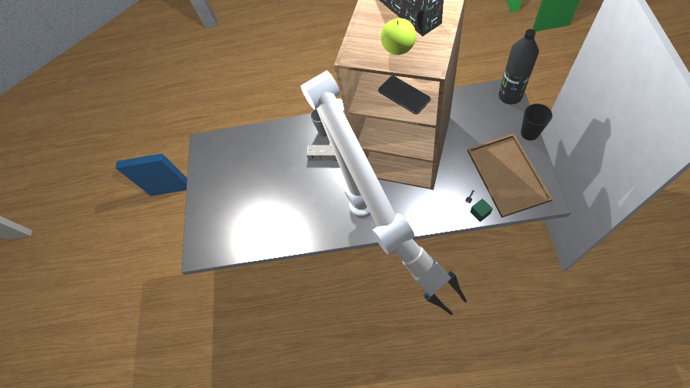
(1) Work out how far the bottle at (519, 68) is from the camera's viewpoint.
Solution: ~1.44 m
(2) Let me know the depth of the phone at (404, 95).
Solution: ~1.21 m
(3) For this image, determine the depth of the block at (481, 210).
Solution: ~1.40 m
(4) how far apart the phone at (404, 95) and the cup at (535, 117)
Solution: ~0.59 m
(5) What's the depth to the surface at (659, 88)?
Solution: ~1.20 m
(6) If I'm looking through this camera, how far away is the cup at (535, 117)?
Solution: ~1.52 m
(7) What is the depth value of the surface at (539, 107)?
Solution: ~1.47 m
